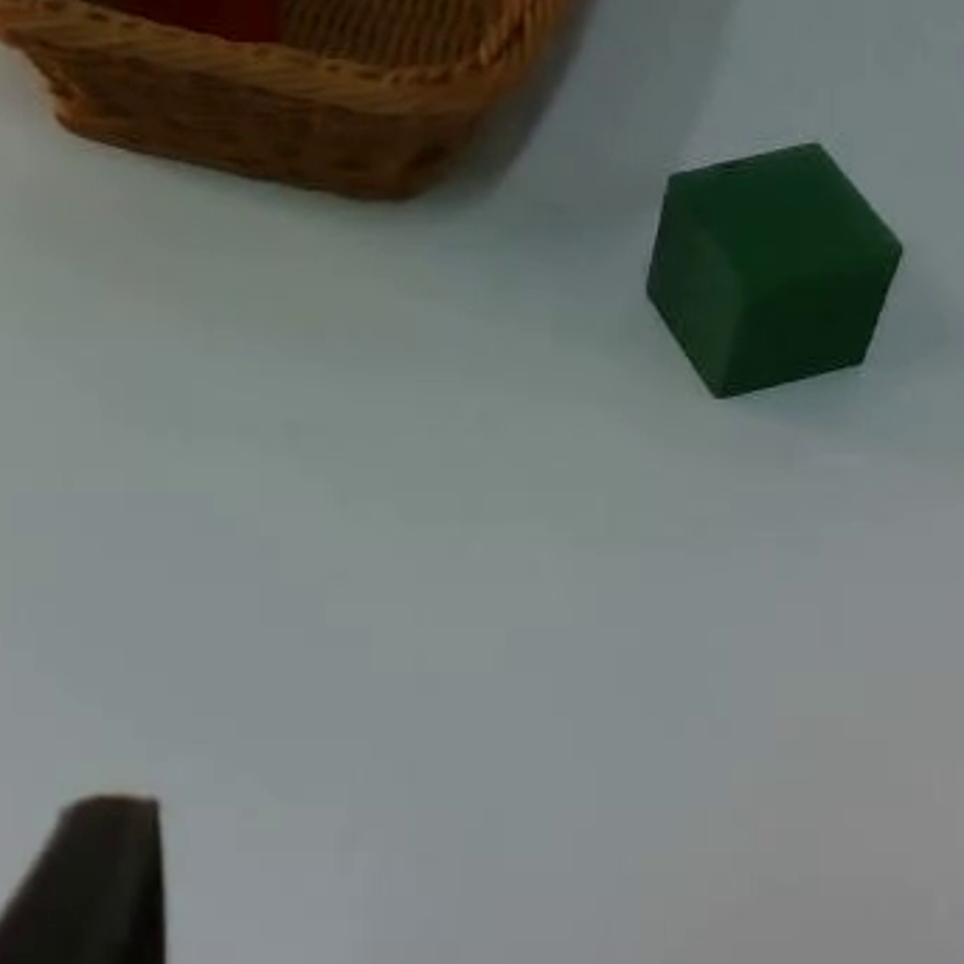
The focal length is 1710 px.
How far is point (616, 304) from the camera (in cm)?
54.2
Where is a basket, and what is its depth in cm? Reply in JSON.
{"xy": [414, 23], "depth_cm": 62.1}
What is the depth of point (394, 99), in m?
0.508
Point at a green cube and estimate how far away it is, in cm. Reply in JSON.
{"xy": [777, 259], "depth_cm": 48.4}
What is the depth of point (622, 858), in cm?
41.9
